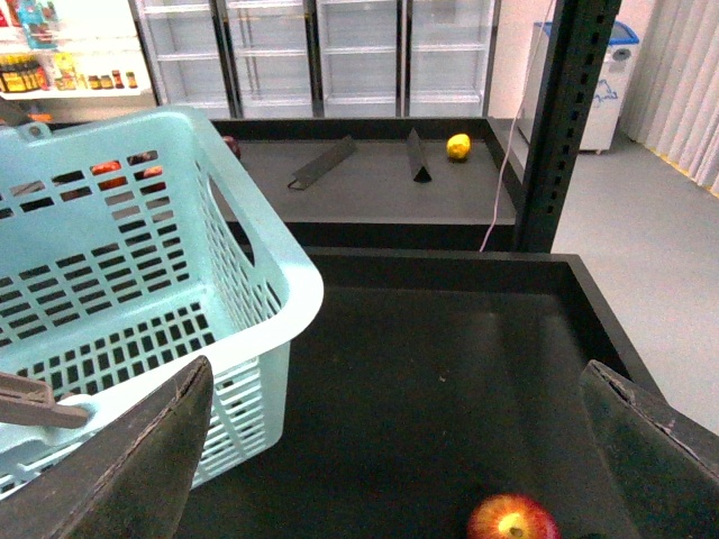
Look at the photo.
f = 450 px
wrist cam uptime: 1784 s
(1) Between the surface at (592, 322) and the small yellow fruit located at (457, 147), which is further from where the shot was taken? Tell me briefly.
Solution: It's the small yellow fruit located at (457, 147).
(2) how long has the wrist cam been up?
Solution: The wrist cam has been up for 1784 s.
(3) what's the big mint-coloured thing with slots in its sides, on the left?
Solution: It's a plastic basket.
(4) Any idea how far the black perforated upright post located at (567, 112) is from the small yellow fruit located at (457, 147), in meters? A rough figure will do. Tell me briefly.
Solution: Looks like 0.69 meters.
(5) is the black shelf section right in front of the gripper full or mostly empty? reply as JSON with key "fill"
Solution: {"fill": "mostly empty"}
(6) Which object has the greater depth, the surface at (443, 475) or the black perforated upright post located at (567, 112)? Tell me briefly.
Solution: I'd go with the black perforated upright post located at (567, 112).
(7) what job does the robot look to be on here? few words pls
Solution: Picking or sorting produce
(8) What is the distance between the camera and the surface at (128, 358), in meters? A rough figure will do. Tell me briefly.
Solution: The camera is 0.43 meters from the surface at (128, 358).
